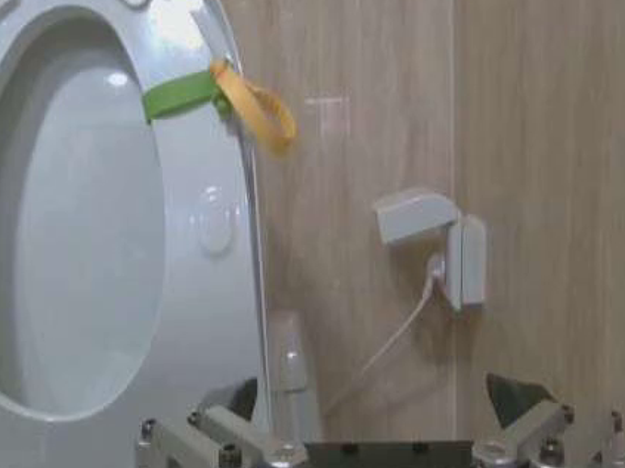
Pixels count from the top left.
> Out of the point at (371, 61) and the point at (138, 371), which one is the farther away? Reply in plain English.
Comparing the point at (371, 61) with the point at (138, 371), the object at greater depth is the point at (371, 61).
> Could you estimate how far the point at (370, 112) is from the camera? [metres] Reply in plain English.
The point at (370, 112) sits 0.821 m from the camera.
> Report the depth value at the point at (132, 31). [metres] Reply in plain English.
The camera sees the point at (132, 31) at a depth of 0.509 m.
> Which has the larger depth value, the point at (389, 352) or the point at (587, 433)? Reply in plain English.
Out of the point at (389, 352) and the point at (587, 433), the one further from the camera is the point at (389, 352).
> Is the point at (545, 321) more than 0.3 m from where the picture was taken? (yes/no)
yes
> Any idea how far the point at (545, 321) is from the point at (389, 352)? [metres] Reply in plain English.
The direct distance between the point at (545, 321) and the point at (389, 352) works out to 0.334 m.
